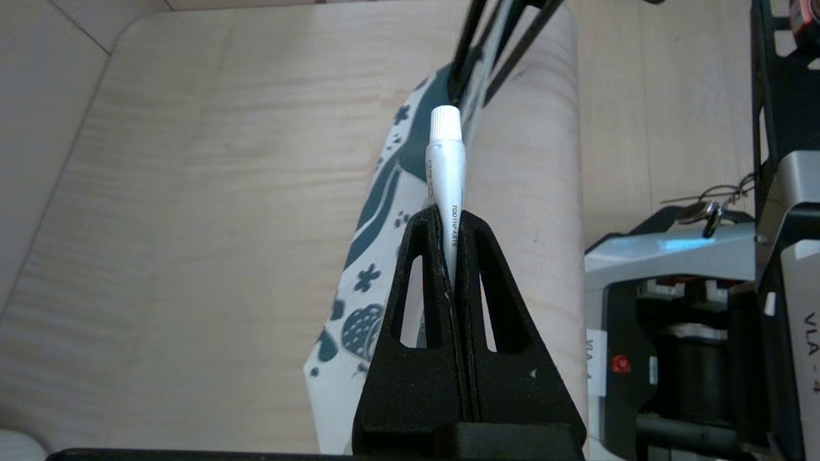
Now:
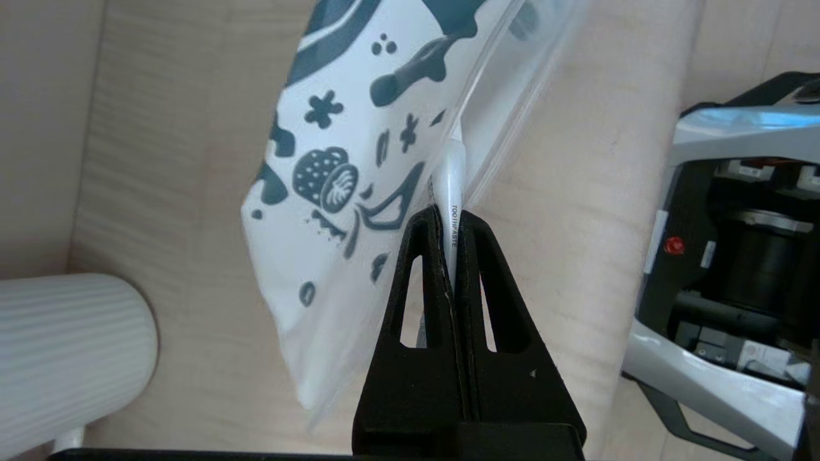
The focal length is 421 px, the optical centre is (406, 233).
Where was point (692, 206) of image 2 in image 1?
[627, 325]
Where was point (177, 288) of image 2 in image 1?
[95, 436]
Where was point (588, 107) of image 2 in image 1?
[507, 215]
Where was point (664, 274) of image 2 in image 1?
[618, 394]
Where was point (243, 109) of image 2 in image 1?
[193, 239]
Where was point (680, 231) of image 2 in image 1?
[621, 349]
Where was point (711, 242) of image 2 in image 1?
[652, 357]
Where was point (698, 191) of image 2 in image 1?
[628, 311]
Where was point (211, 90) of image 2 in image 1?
[162, 224]
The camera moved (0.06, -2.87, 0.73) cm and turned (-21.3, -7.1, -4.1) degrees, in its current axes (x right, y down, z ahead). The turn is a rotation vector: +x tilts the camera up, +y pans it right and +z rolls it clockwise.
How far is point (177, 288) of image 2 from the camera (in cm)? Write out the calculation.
In image 1: (95, 436)
Lens distortion: small
With the camera's turn undone = (95, 436) rotated by (21.3, 7.1, 4.1) degrees = (185, 241)
Parallax in y = 241 − 288 = -47 px
Pixels from centre = 241 − 233 = 8 px
Depth = (focal length × move down − pixels from centre × move ahead) ÷ parallax = (421 × (-2.87) − 8 × 0.73) ÷ (-47) = (-1208.27 − 5.84) ÷ (-47) = -1214.11 ÷ (-47) = 25.8 cm
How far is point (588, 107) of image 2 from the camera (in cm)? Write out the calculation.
In image 1: (507, 215)
Lens distortion: small
With the camera's turn undone = (507, 215) rotated by (21.3, 7.1, 4.1) degrees = (584, 54)
Parallax in y = 54 − 107 = -53 px
Pixels from centre = 54 − 233 = -179 px
Depth = (focal length × move down − pixels from centre × move ahead) ÷ parallax = (421 × (-2.87) − (-179) × 0.73) ÷ (-53) = (-1208.27 − (-130.67)) ÷ (-53) = -1077.6 ÷ (-53) = 20.3 cm
